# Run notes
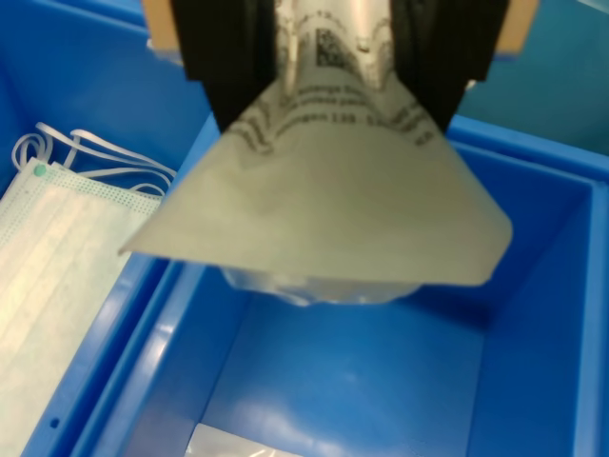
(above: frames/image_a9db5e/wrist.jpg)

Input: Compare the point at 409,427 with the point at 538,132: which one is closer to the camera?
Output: the point at 409,427
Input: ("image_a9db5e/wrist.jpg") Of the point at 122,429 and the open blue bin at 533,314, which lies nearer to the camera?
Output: the point at 122,429
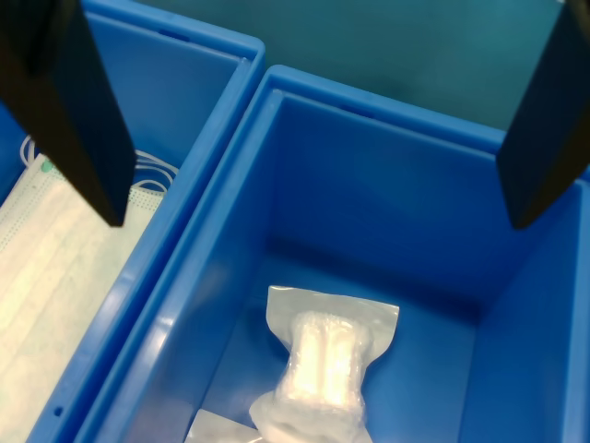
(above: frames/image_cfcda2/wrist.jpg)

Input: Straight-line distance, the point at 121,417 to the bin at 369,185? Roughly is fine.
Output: 16cm
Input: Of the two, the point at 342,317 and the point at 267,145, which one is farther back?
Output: the point at 342,317
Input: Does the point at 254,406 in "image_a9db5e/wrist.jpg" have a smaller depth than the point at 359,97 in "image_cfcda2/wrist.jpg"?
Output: no
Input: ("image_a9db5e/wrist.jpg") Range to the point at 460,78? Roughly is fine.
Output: 10cm
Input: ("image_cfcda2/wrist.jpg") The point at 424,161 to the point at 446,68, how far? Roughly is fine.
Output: 12cm
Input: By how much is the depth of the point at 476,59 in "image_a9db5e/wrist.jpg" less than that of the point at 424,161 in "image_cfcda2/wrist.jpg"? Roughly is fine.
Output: 16cm
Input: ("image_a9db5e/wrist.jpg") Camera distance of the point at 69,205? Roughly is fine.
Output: 33cm
